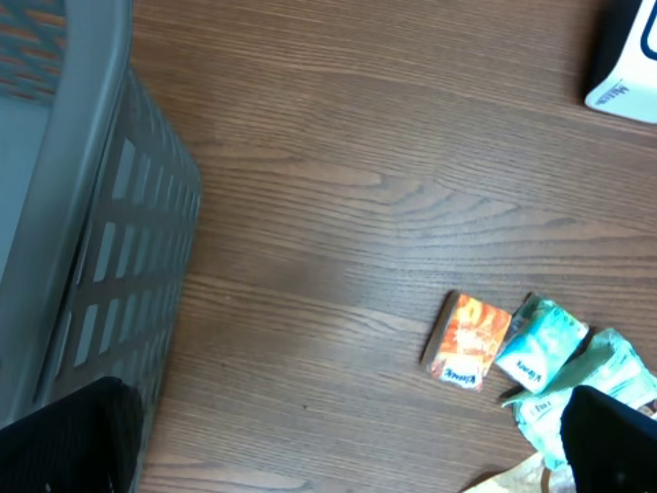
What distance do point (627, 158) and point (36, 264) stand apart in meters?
0.47

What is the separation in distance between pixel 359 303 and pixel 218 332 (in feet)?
0.42

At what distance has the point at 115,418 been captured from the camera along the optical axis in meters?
0.09

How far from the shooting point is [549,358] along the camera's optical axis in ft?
1.21

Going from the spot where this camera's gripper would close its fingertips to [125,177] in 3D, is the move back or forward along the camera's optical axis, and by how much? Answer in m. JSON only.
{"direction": "forward", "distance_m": 0.100}

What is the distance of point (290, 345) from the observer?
0.40 m

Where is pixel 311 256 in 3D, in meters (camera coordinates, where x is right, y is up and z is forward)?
(-0.015, -0.009, 0.405)

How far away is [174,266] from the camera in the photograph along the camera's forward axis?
33.9 centimetres

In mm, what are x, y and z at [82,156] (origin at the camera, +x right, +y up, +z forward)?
(-65, 24, 120)

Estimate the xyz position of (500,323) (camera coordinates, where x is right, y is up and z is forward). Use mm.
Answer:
(147, -66, 374)

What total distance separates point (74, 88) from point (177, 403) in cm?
34.3

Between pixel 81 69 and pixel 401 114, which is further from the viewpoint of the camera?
pixel 401 114

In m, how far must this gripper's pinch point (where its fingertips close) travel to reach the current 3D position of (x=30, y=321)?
0.09

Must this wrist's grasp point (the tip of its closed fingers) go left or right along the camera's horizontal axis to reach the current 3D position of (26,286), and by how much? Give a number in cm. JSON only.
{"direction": "left", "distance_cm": 8.1}

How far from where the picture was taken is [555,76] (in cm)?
40.9

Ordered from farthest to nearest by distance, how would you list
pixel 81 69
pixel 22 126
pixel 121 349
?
1. pixel 22 126
2. pixel 121 349
3. pixel 81 69

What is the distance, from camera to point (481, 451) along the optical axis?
0.40 meters

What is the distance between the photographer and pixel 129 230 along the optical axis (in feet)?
0.71

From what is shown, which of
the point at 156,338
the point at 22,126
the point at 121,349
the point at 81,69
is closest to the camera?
the point at 81,69

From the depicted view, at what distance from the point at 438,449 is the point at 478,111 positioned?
1.030 ft

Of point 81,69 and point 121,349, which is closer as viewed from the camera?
point 81,69

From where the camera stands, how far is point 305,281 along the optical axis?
404 millimetres

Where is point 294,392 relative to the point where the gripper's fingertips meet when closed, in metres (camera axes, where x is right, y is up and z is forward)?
(-0.033, -0.098, 0.307)

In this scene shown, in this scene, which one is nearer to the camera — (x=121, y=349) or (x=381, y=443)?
(x=121, y=349)

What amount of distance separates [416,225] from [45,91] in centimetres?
32.3

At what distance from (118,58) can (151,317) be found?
8.17 inches

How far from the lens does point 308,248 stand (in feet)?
1.33
